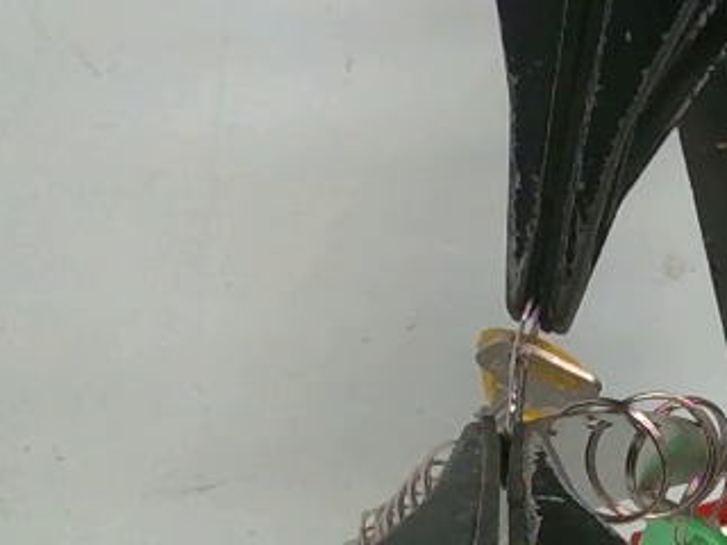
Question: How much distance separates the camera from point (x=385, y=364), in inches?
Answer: roughly 15.2 inches

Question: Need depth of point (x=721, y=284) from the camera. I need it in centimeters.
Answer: roughly 37.9 centimeters

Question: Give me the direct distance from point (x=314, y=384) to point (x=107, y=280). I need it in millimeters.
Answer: roughly 117 millimeters

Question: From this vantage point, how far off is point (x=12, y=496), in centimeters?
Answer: roughly 38.4 centimeters

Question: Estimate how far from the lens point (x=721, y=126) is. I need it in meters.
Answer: roughly 0.429 meters

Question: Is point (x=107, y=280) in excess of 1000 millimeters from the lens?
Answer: nope

